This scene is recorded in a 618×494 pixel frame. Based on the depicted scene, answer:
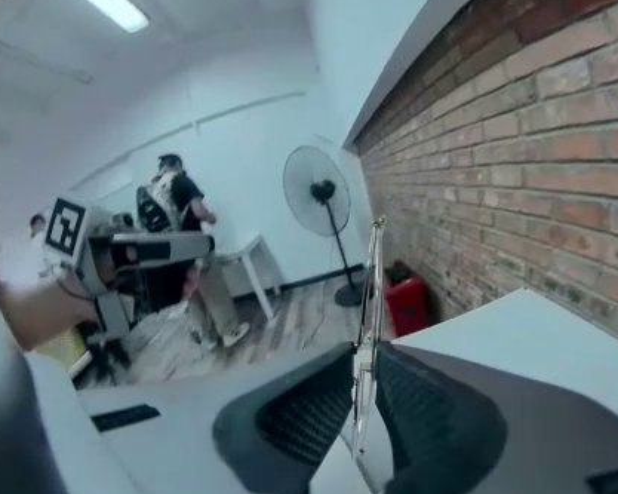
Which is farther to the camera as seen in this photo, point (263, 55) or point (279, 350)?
point (263, 55)

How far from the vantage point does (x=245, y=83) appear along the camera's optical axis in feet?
6.684

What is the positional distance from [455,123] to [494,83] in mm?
191

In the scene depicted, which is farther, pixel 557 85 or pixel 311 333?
pixel 311 333

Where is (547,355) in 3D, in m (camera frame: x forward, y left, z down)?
(0.221, -0.378, 0.197)

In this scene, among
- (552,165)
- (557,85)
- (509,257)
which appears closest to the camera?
(557,85)

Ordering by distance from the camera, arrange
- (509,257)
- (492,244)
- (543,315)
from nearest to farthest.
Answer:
1. (543,315)
2. (509,257)
3. (492,244)

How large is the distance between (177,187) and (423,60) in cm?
160.1

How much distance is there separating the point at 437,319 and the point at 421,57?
122.3 cm

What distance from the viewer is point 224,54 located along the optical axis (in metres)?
1.968

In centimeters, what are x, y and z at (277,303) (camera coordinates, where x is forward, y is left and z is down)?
(234.2, 32.8, 57.6)

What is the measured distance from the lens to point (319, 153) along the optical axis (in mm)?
1917

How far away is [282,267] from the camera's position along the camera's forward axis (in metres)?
2.518

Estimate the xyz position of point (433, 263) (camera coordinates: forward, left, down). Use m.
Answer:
(0.949, -0.581, 0.086)

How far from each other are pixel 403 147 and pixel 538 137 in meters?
0.726

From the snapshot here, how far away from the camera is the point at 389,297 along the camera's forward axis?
3.296 ft

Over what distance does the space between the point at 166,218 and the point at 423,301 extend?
5.438 ft

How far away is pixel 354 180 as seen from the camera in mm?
2179

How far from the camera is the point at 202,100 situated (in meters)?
2.122

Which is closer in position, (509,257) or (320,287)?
(509,257)

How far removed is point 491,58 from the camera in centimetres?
27.9

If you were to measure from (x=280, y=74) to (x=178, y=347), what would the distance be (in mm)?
2733

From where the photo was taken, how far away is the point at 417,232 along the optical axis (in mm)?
1058
